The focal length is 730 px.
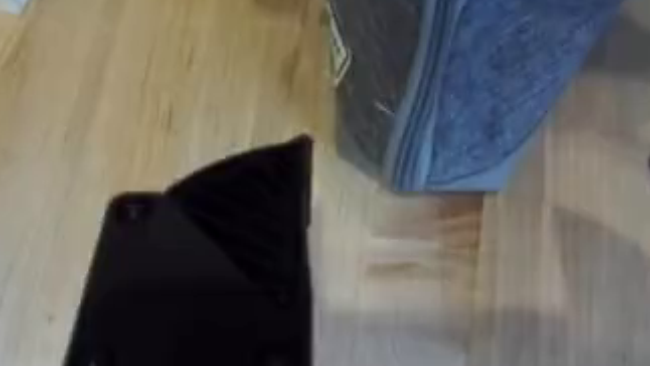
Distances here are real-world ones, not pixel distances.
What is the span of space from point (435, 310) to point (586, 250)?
0.223 ft

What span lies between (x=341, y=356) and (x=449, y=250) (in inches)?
2.51

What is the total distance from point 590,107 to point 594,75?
1.5 cm

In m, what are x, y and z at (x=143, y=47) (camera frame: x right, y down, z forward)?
(-0.088, -0.066, 0.353)

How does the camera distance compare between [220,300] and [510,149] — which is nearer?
[220,300]

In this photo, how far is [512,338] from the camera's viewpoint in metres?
0.305

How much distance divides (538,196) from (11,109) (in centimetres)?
24.9

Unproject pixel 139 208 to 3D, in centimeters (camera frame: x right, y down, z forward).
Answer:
(-3.6, 0.5, 14.1)

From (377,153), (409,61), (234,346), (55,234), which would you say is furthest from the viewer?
(55,234)

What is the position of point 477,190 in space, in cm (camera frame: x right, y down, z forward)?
(6.4, 0.3, 30.9)

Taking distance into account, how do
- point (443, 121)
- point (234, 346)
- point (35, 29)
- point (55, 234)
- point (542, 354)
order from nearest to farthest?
point (234, 346) < point (443, 121) < point (542, 354) < point (55, 234) < point (35, 29)

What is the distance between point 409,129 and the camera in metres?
0.259

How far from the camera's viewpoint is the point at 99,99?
13.71 inches

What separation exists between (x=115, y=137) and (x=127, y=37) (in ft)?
0.170

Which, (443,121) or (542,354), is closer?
(443,121)

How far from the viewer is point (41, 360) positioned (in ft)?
1.054

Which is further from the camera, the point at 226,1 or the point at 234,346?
the point at 226,1

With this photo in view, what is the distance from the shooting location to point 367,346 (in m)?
0.309

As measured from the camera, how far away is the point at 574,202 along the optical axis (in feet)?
1.036

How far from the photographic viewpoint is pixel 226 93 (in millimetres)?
343

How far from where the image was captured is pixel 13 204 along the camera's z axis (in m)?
0.340

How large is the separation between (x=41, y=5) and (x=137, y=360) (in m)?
0.303

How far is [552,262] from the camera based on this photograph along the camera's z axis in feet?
1.019
